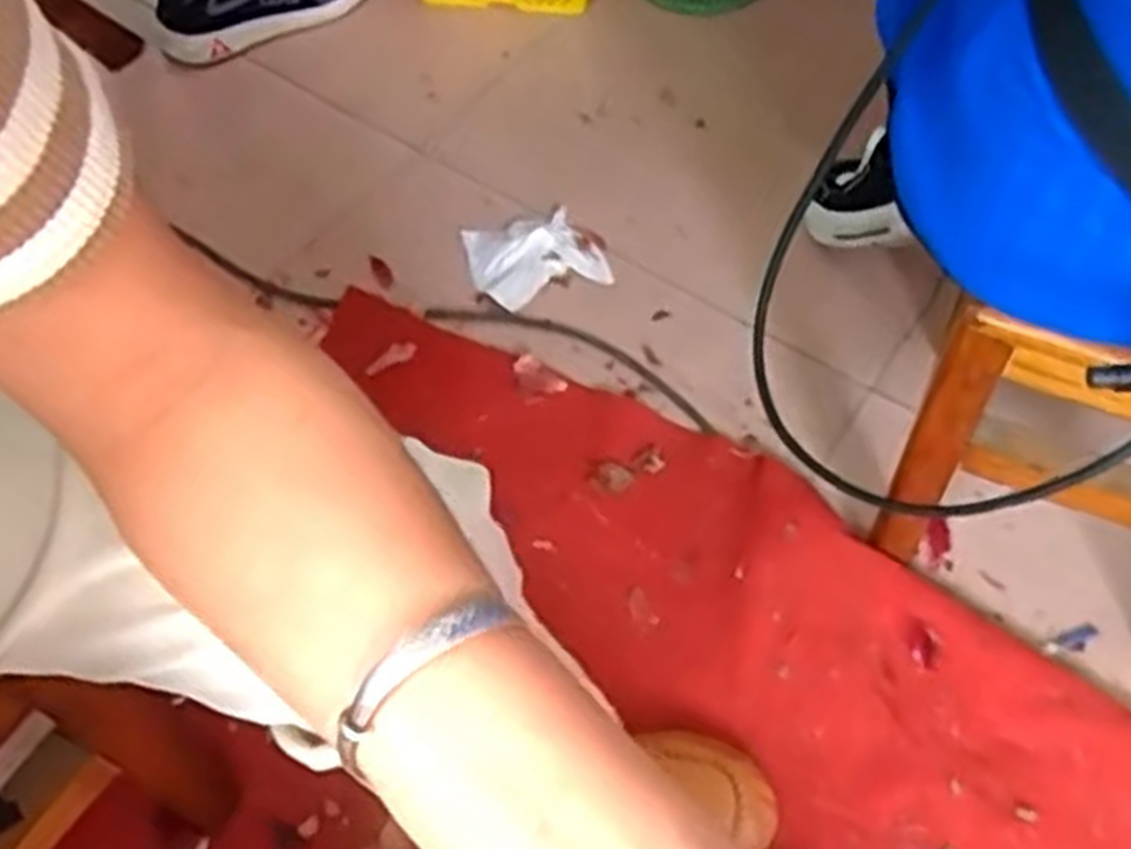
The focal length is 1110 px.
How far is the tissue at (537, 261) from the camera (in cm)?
99.7
